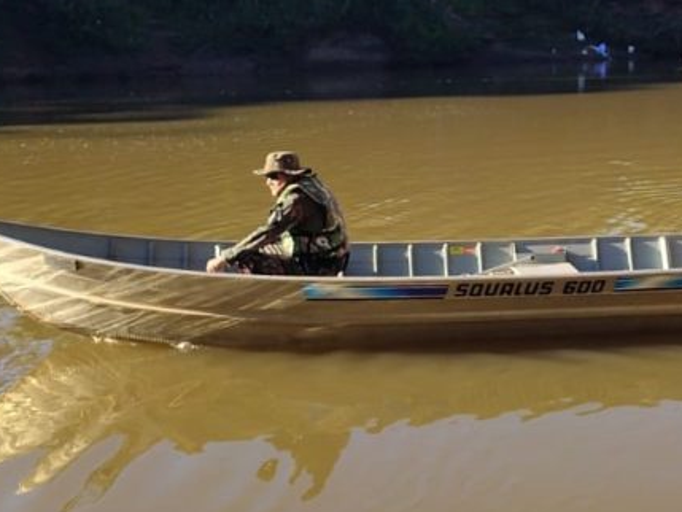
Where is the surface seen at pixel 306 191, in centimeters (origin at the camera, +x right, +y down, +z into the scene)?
(-25, -48, 804)

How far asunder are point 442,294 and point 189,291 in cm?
180

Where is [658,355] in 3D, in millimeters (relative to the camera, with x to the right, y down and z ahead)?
(2359, 741, 7938)

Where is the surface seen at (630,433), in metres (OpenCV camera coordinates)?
(1.79, 1.10, 6.69)

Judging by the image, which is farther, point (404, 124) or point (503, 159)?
point (404, 124)

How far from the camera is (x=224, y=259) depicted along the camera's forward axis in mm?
8133

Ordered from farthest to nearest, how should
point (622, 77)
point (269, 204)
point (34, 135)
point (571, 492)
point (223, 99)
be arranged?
point (622, 77) → point (223, 99) → point (34, 135) → point (269, 204) → point (571, 492)

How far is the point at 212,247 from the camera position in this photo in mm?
9094

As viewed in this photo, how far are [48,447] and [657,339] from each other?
438 centimetres

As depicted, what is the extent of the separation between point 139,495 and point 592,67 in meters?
37.1

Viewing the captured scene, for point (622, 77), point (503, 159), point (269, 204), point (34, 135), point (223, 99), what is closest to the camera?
point (269, 204)

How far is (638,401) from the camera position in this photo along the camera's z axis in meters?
7.18

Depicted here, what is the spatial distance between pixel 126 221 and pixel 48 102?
16.6m

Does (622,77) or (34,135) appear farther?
(622,77)

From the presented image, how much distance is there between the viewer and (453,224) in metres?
12.8

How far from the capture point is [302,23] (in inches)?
1609

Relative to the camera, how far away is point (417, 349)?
26.9 feet

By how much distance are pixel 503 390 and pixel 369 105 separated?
67.5 feet

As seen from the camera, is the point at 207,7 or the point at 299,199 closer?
the point at 299,199

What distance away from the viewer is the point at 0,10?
37.0 metres

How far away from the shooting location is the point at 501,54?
144 ft

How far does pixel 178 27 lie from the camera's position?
39257 millimetres

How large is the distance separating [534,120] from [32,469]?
18.6 meters
